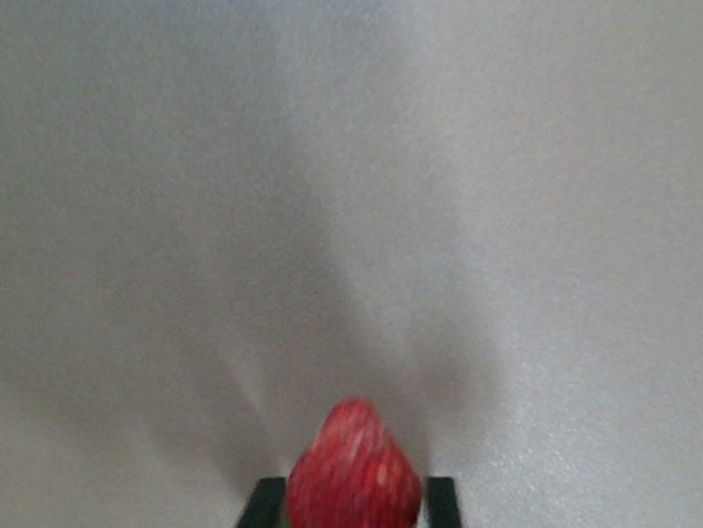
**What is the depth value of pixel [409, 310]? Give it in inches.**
~6.4 inches

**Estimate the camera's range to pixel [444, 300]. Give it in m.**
~0.163 metres

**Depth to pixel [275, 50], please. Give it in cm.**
~16.2 centimetres

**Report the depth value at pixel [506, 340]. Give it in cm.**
~16.3 centimetres

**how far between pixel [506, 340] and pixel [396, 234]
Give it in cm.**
~4.0 centimetres

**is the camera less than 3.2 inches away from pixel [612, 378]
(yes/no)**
no

